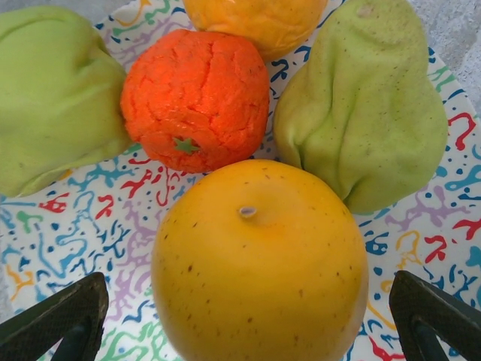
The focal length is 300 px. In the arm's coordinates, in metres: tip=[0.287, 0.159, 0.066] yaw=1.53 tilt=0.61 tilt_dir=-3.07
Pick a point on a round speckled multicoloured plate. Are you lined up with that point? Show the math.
Round speckled multicoloured plate: at (94, 221)
Going straight down, the gripper lands at: (249, 288)
Offset right in the image ≈ -0.089 m
Offset up in the image ≈ 0.022 m
Image right, in the arm's axes = (cos(yaw), sin(yaw)) = (cos(1.53), sin(1.53)) = (0.041, 0.999)
Image up, in the arm's axes = (-sin(yaw), cos(yaw)) = (-0.999, 0.041)
Move = offset right · image right + offset up · image up = -0.089 · (0.041, 0.999) + 0.022 · (-0.999, 0.041) = (-0.026, -0.088) m
Goal = tip + move = (0.287, 0.159) + (-0.026, -0.088) = (0.261, 0.071) m
Distance to move = √((-0.026)² + (-0.088)²) = 0.092 m
Lined up (within 0.02 m)? 0.092 ≥ 0.02, so no
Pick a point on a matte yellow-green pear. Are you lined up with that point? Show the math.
Matte yellow-green pear: at (361, 122)
Going straight down, the gripper lands at: (249, 288)
Offset right in the image ≈ 0.036 m
Offset up in the image ≈ 0.052 m
Image right, in the arm's axes = (cos(yaw), sin(yaw)) = (cos(1.53), sin(1.53)) = (0.041, 0.999)
Image up, in the arm's axes = (-sin(yaw), cos(yaw)) = (-0.999, 0.041)
Move = offset right · image right + offset up · image up = 0.036 · (0.041, 0.999) + 0.052 · (-0.999, 0.041) = (-0.050, 0.038) m
Goal = tip + move = (0.287, 0.159) + (-0.050, 0.038) = (0.237, 0.197) m
Distance to move = √((-0.050)² + 0.038²) = 0.063 m
Lined up (within 0.02 m)? 0.063 ≥ 0.02, so no
